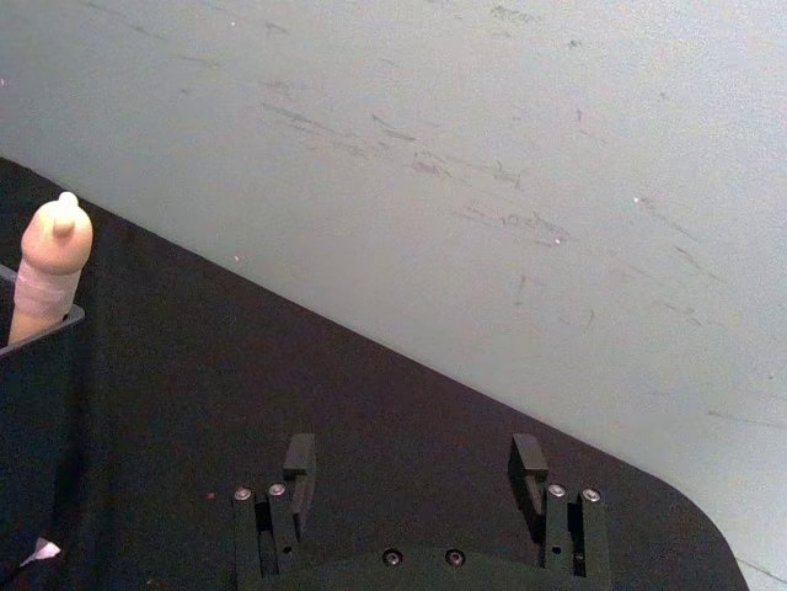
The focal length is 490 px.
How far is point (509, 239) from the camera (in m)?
0.39
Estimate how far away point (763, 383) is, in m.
0.38
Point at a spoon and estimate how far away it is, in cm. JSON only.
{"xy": [49, 265], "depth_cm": 14.0}
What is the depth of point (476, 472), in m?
0.35
